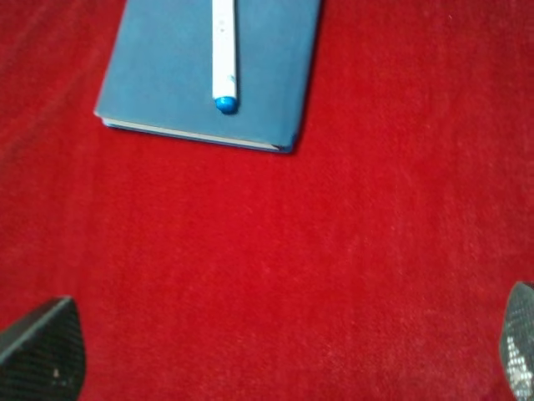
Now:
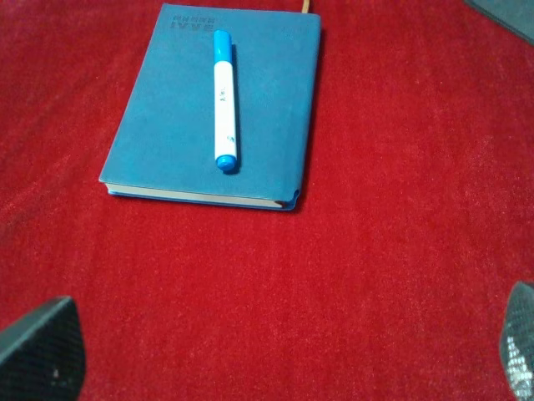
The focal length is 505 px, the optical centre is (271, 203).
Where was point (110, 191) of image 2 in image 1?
[106, 123]
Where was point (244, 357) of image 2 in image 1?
[238, 293]
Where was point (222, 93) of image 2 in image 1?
[221, 22]
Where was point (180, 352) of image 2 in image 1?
[180, 285]
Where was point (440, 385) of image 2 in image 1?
[410, 324]
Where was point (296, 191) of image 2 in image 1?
[293, 136]
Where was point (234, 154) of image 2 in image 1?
[233, 96]
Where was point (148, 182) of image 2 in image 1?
[146, 117]
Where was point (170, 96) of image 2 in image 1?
[166, 18]
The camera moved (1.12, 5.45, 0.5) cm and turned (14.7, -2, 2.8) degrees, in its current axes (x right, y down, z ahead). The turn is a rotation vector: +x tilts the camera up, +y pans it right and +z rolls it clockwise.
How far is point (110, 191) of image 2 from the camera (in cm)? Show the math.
In image 1: (106, 123)
Lens distortion: small
Without the rotation = (106, 123) rotated by (-14.7, 2, -2.8) degrees = (126, 261)
Shift in y = 261 - 191 = 70 px
Pixels from centre = 261 - 203 = 58 px
Depth = (focal length * move down - pixels from centre * move ahead) / shift = (505 * 5.45 - 58 * 0.5) / 70 = (2752.25 - 29) / 70 = 2723.25 / 70 = 38.9 cm
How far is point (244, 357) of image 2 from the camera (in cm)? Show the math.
In image 1: (238, 293)
Lens distortion: small
Without the rotation = (238, 293) rotated by (-14.7, 2, -2.8) degrees = (262, 437)
Shift in y = 437 - 357 = 80 px
Pixels from centre = 437 - 203 = 234 px
Depth = (focal length * move down - pixels from centre * move ahead) / shift = (505 * 5.45 - 234 * 0.5) / 80 = (2752.25 - 117) / 80 = 2635.25 / 80 = 32.9 cm
